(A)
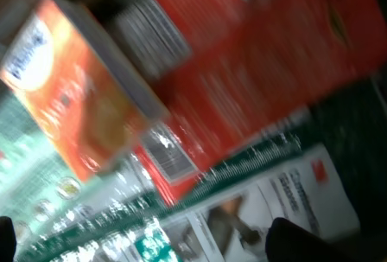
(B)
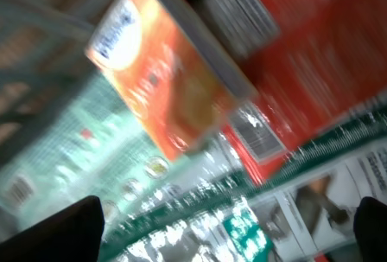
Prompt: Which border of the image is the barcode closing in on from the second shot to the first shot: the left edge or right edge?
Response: left edge

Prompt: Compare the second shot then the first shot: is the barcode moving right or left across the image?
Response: left

